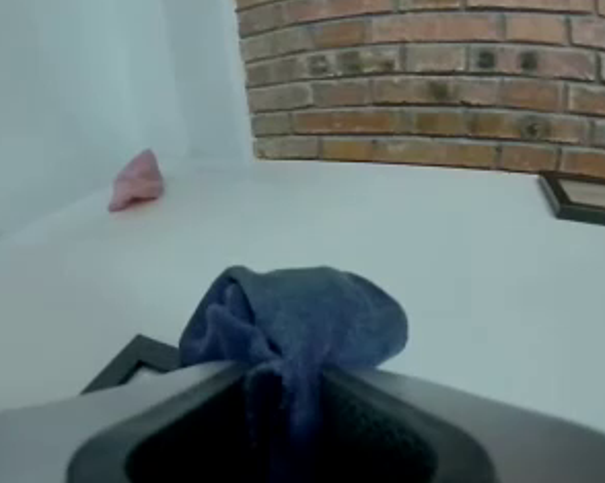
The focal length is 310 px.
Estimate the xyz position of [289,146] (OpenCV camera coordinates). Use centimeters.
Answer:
(-3.0, -21.7, 68.8)

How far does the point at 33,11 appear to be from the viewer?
0.329 meters

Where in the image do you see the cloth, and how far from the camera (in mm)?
(307, 313), 114 mm

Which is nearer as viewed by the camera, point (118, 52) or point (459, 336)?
point (459, 336)

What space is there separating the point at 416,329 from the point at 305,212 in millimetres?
173

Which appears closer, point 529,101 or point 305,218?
point 305,218

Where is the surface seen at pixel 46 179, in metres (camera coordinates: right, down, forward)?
(-0.442, -0.099, 0.429)

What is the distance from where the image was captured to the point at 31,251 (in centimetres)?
27.9

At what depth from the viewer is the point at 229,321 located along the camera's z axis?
11.5 centimetres

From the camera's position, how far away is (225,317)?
0.385 ft

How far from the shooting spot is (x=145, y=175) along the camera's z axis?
0.397 m

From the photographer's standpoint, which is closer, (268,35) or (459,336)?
(459,336)

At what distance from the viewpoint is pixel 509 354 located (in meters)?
0.140

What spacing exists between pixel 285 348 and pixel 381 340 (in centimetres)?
4.2

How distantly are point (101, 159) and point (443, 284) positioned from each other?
614 mm

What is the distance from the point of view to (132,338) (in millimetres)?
170

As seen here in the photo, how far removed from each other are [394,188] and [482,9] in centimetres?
40.5

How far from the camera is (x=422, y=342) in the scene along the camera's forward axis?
0.156 metres
